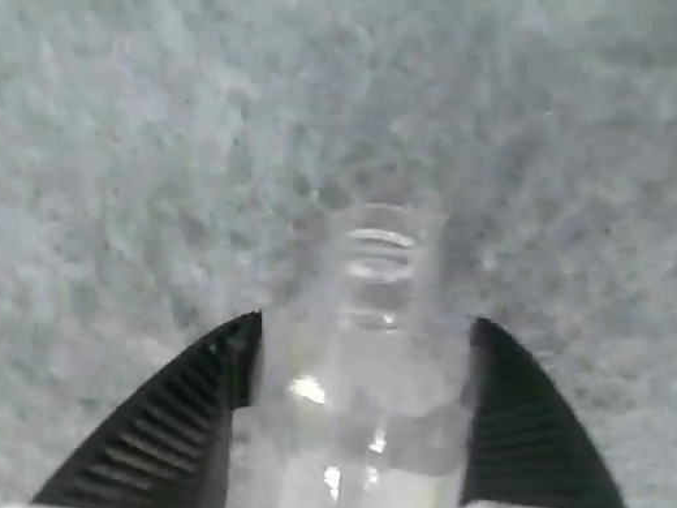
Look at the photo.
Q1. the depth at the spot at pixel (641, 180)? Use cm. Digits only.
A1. 11.5

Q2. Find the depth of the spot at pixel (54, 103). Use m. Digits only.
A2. 0.113

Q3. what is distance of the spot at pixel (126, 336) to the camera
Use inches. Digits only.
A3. 5.4

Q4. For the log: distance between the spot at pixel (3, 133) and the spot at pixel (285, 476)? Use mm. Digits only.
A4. 99

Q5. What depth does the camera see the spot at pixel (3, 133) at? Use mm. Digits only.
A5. 116

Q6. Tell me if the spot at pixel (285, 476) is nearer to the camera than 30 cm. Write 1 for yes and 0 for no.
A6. 1

